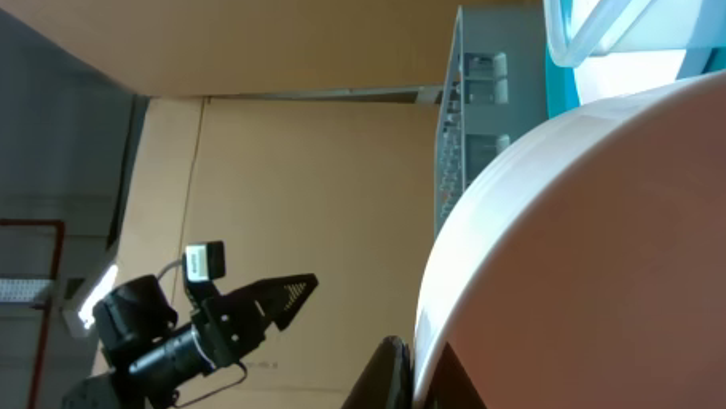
1. please estimate depth for the spot at pixel 133,310
about 58.6 centimeters
2. camera-to-spot at pixel 139,397 minus camera-to-spot at pixel 675,259?
about 46.1 centimeters
3. Is the spot at pixel 654,63 more than 50 centimeters from where the picture was taken?
nope
4. Quick one: the spot at pixel 693,16 or the spot at pixel 383,166, which is farther out from the camera?
the spot at pixel 383,166
5. Looking at this photo, what's the depth of the spot at pixel 386,98?
about 123.9 centimeters
